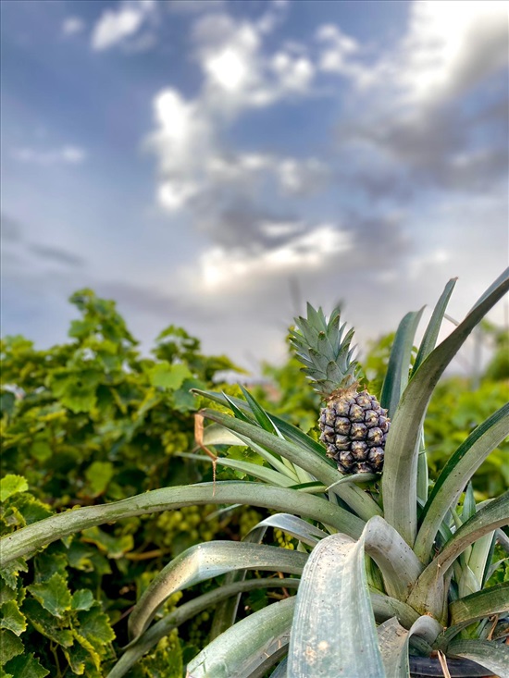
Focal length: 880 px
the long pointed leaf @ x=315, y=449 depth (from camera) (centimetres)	117.3
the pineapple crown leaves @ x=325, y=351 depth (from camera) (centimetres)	113.0
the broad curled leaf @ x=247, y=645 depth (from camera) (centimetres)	100.9
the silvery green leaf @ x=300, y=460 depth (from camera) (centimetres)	108.5
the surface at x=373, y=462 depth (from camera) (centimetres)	109.1
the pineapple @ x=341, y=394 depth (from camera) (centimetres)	111.5
